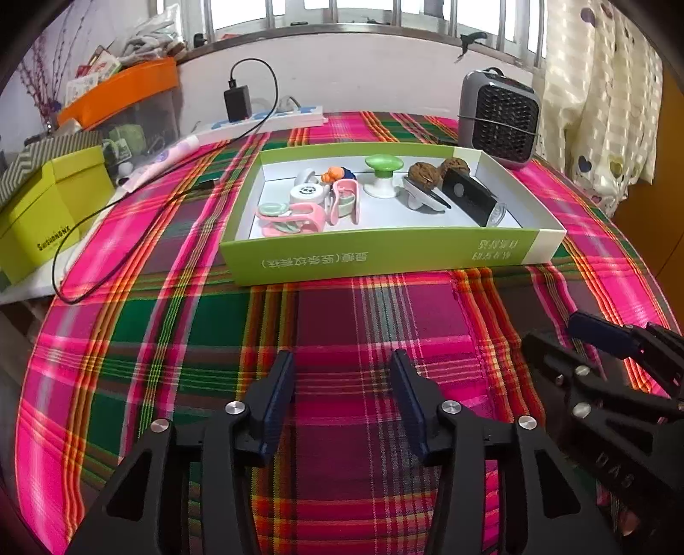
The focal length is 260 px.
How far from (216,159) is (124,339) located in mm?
289

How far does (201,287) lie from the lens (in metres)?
0.161

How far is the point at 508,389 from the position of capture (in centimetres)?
11.2

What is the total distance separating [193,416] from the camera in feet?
0.351

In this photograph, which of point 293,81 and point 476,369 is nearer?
point 476,369

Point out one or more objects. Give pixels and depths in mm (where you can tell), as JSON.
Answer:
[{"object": "black flashlight", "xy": [473, 199], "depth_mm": 194}, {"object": "green-capped white knob", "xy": [384, 169], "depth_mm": 198}, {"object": "black charger", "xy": [237, 103], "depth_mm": 349}, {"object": "grey fan heater", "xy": [500, 115], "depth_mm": 233}, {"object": "orange bin", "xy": [124, 92]}]

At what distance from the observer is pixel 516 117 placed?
22.5cm

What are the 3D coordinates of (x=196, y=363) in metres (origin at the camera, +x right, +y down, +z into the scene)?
(-0.081, 0.041, 0.126)

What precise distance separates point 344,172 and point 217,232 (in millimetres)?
121

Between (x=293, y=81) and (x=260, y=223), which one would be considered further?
(x=293, y=81)

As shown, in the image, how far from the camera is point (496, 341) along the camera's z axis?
131 millimetres

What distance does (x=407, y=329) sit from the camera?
0.138 meters

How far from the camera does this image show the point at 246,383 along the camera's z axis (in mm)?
120

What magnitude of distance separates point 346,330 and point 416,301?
45 mm

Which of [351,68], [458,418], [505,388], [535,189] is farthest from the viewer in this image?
[351,68]

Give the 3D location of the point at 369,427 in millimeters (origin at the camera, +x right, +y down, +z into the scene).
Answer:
(12, 61, 106)

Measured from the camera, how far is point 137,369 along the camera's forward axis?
121 mm

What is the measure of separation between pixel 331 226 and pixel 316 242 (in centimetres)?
6.3
